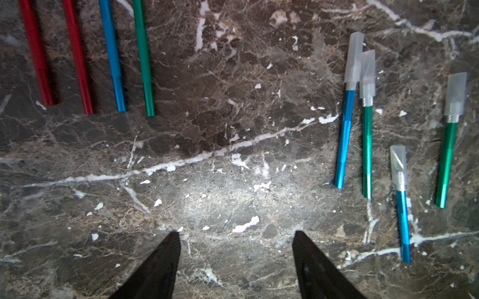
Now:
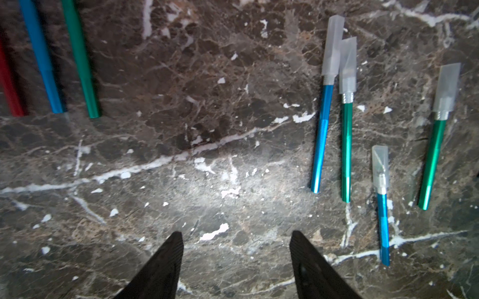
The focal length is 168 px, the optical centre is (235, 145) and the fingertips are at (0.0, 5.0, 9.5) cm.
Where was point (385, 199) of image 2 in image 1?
[404, 196]
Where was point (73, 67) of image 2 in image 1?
[136, 74]
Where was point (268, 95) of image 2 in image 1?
[298, 99]
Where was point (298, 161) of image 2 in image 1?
[323, 158]
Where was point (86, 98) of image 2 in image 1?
[146, 99]
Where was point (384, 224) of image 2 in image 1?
[404, 220]
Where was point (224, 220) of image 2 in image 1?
[255, 213]
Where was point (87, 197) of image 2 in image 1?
[136, 187]
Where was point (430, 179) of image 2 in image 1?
[446, 178]
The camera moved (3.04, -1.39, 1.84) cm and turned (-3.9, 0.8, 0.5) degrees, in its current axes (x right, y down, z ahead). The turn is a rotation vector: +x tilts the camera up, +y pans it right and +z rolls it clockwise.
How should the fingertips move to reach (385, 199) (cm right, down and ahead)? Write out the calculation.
Match in image 1: (404, 196)
Lens distortion: small
With the camera's turn undone = (404, 196) rotated by (3.9, -0.8, -0.5) degrees = (397, 182)
Shift in y = 182 − 199 = -17 px
Pixels from centre = 182 − 145 = 37 px
Depth = (focal length × move down − pixels from centre × move ahead) / shift = (168 × (-1.39) − 37 × 1.84) / (-17) = (-233.52 − 68.08) / (-17) = -301.6 / (-17) = 17.7 cm
Right of the camera ≈ 15.9 cm
Down from the camera ≈ 5.5 cm
From the fingertips = (right, down, depth) − fingertips = (15.9, 5.5, 17.7) − (0.0, 5.0, 9.5) = (15.9, 0.5, 8.2) cm
Between the fingers? no
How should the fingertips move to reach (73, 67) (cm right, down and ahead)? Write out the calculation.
Match in image 1: (136, 74)
Lens distortion: small
With the camera's turn undone = (136, 74) rotated by (3.9, -0.8, -0.5) degrees = (129, 60)
Shift in x = 129 − 73 = 56 px
Pixels from centre = 129 − 235 = -106 px
Depth = (focal length × move right − pixels from centre × move ahead) / shift = (168 × 3.04 − (-106) × 1.84) / 56 = (510.72 − (-195.04)) / 56 = 705.76 / 56 = 12.6 cm
Right of the camera ≈ -12.2 cm
Down from the camera ≈ -5.4 cm
From the fingertips = (right, down, depth) − fingertips = (-12.2, -5.4, 12.6) − (0.0, 5.0, 9.5) = (-12.2, -10.4, 3.1) cm
Between the fingers? no
